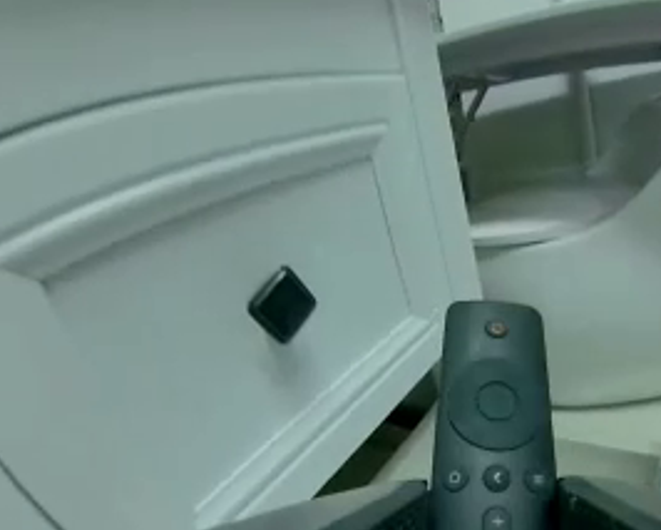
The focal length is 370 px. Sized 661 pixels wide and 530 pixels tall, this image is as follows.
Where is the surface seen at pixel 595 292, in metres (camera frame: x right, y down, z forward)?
(0.404, 0.041, 0.481)

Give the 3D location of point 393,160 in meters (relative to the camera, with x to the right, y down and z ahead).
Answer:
(0.041, -0.073, 0.257)

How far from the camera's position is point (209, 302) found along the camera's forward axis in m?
0.18

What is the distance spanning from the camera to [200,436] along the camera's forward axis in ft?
0.56

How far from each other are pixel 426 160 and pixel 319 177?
10.4 centimetres

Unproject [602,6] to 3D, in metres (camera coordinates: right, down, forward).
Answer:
(0.284, -0.316, 0.309)

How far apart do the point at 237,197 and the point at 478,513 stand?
164mm

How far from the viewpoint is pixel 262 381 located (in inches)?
7.64

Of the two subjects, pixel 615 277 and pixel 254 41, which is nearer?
pixel 254 41

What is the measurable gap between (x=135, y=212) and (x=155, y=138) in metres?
0.03

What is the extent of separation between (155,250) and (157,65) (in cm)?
7.6

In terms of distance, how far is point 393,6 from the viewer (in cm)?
24.5

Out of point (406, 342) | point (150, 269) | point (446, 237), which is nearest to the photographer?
point (150, 269)

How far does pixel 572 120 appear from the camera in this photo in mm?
797

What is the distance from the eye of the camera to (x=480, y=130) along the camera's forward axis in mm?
982

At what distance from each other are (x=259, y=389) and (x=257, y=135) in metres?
0.12

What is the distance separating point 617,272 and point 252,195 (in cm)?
53.6

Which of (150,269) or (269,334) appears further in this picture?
(269,334)

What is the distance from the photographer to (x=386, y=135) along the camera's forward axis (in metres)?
0.25

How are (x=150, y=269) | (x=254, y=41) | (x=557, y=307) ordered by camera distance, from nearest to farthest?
(x=150, y=269) < (x=254, y=41) < (x=557, y=307)

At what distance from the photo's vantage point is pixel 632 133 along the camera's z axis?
0.56m

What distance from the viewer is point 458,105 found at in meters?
0.88

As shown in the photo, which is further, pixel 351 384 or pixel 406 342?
pixel 406 342
